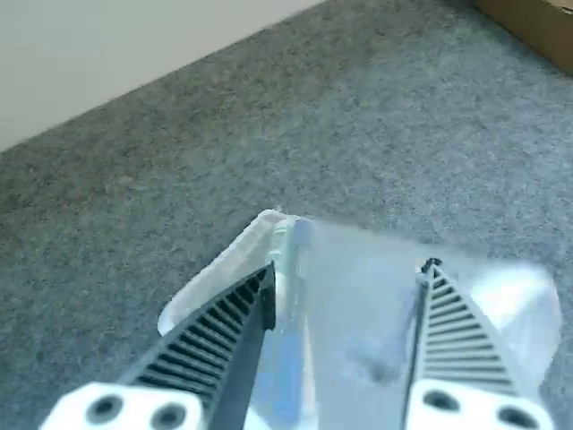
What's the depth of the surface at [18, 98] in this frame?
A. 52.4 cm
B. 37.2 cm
B. 37.2 cm
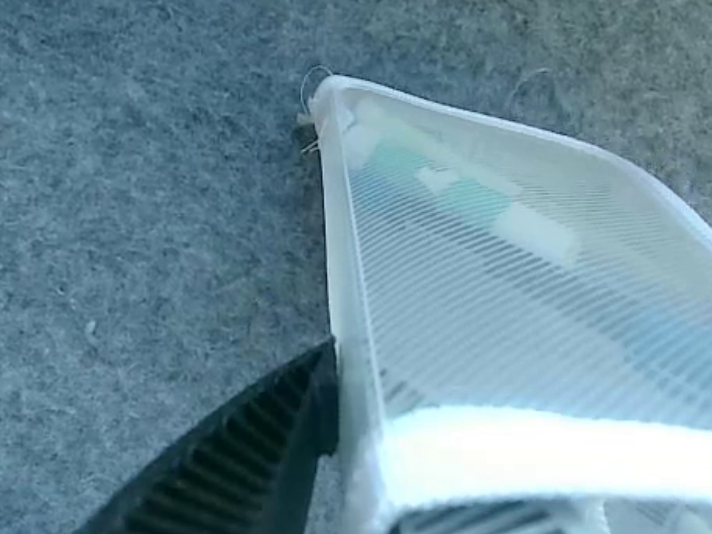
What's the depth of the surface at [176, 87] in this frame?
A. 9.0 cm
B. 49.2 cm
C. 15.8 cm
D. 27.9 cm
D. 27.9 cm
